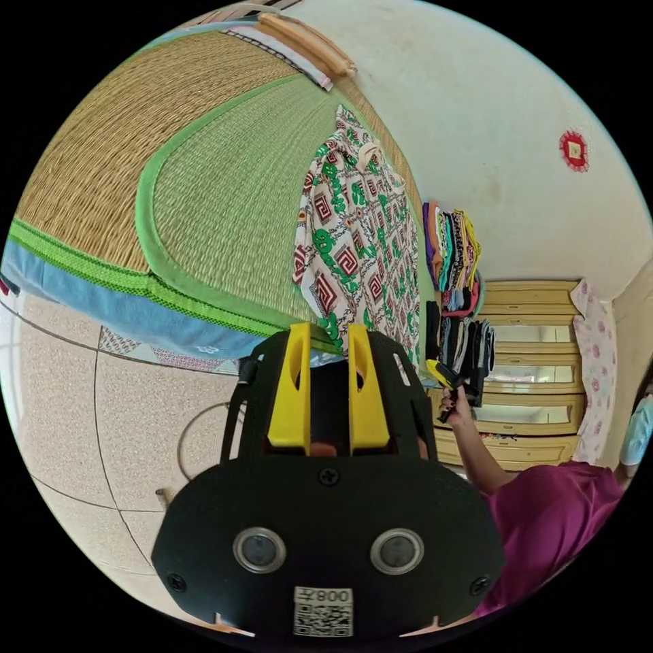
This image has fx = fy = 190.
Q1. How far apart are the spot at pixel (258, 294) and the spot at pixel (258, 223) in real space, point to point? (Unit: inches)
A1. Roughly 3.7 inches.

Q2. Work out how far the spot at pixel (258, 223) is from the camera's viewpoint. (Unit: inches)
A2. Roughly 8.2 inches.

Q3. what is the distance from camera to the spot at pixel (458, 218) minus the distance to the spot at pixel (330, 180)
(Unit: inches)
A3. Roughly 28.1 inches.

